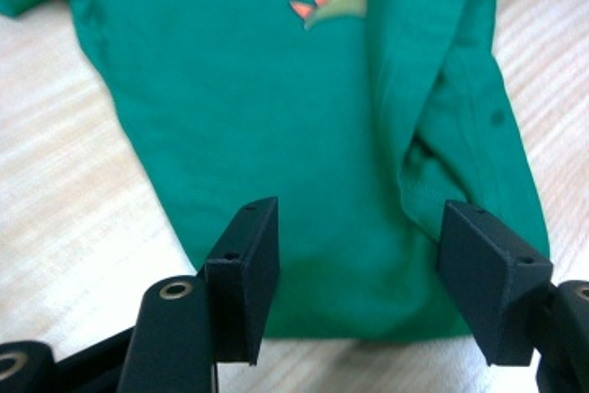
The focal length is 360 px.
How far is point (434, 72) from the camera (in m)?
0.129
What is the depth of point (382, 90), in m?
0.127
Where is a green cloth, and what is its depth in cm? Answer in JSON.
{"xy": [339, 113], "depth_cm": 14.7}
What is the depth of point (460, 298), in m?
0.085
